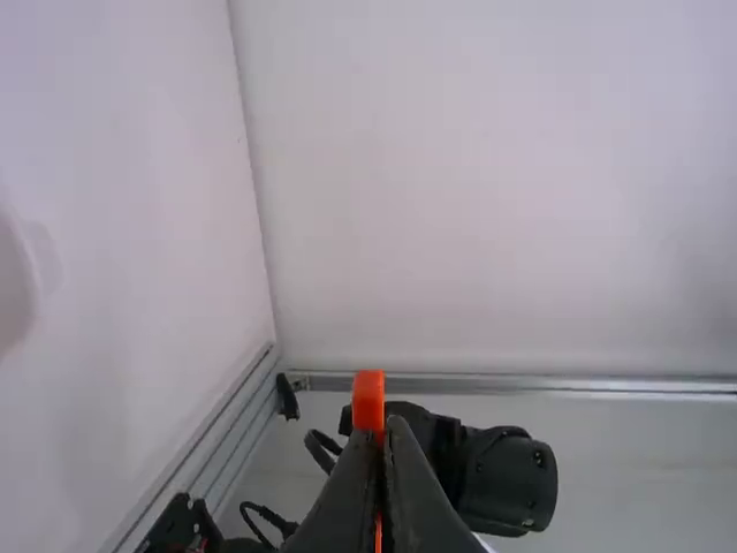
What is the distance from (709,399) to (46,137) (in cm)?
114.4

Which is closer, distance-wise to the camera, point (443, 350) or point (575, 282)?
point (575, 282)

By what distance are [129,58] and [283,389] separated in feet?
2.11

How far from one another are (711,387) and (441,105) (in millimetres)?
761

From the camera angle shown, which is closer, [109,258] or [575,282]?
[109,258]

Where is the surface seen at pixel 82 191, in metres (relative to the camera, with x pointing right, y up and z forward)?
(-0.315, 0.095, 0.474)

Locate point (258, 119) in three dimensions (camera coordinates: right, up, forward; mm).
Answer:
(-236, 318, 880)

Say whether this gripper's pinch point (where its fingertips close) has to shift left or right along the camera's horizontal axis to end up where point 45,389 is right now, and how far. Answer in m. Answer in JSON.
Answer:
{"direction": "left", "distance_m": 0.321}

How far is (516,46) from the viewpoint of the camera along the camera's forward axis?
77.6 cm

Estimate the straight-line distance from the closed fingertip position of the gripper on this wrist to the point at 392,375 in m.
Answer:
0.92

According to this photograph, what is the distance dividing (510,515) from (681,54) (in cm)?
82.4

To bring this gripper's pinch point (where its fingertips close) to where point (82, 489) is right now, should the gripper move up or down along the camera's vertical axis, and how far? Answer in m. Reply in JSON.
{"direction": "down", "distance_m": 0.185}

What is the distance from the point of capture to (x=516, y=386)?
37.19 inches

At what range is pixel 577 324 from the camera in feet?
3.03

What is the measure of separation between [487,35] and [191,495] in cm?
86.9

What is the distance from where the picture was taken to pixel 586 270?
0.89 meters

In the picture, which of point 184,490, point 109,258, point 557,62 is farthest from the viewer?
point 557,62

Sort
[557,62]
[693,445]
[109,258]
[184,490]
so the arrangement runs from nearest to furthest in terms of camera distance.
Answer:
[109,258]
[184,490]
[557,62]
[693,445]

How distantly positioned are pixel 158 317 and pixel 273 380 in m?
0.36

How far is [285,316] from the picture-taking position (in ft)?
3.31

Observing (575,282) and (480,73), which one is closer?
(480,73)

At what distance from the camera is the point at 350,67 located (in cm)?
82.6

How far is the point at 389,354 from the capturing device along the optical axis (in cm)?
100.4

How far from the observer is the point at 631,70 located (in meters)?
0.76

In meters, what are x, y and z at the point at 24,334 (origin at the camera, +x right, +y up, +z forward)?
(-0.302, -0.046, 0.380)

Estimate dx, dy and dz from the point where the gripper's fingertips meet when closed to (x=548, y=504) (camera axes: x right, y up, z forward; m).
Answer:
(0.104, -0.103, 0.179)

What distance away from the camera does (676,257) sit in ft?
2.80
